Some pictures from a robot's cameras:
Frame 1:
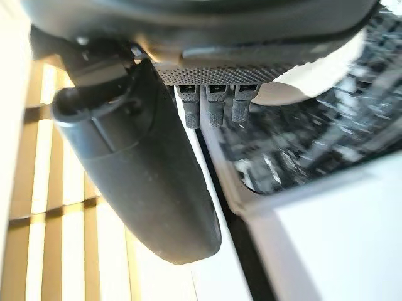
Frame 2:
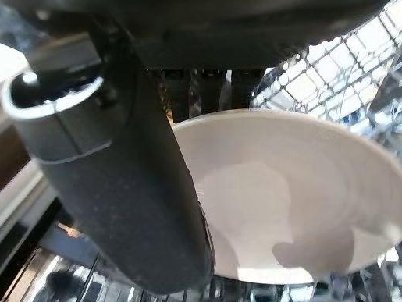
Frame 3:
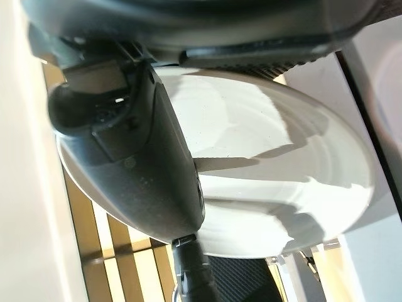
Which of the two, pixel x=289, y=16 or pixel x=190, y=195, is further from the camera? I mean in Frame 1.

That would be pixel x=190, y=195.

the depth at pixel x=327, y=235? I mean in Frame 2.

It's about 19.2 centimetres away.

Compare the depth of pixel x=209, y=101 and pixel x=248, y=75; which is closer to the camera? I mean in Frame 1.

Looks like pixel x=248, y=75.

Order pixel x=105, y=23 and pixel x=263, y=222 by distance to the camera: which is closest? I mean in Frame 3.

That would be pixel x=105, y=23.

